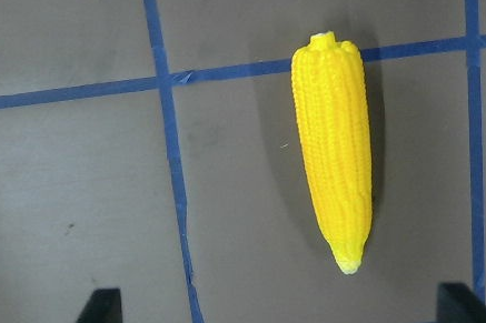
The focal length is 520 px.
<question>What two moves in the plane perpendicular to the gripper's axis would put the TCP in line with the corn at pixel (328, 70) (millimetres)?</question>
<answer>Right 47 millimetres / up 66 millimetres</answer>
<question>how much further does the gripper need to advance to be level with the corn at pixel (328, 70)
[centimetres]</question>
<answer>~19.6 centimetres</answer>
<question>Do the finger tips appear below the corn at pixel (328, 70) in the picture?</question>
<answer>Yes</answer>
